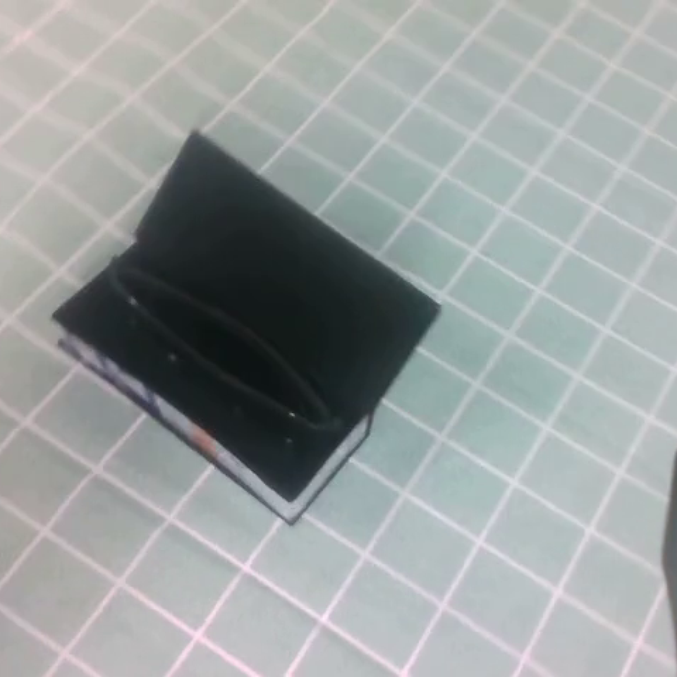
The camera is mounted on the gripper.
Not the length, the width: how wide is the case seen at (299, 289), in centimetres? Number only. 16.4
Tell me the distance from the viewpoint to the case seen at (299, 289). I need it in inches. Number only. 17.4
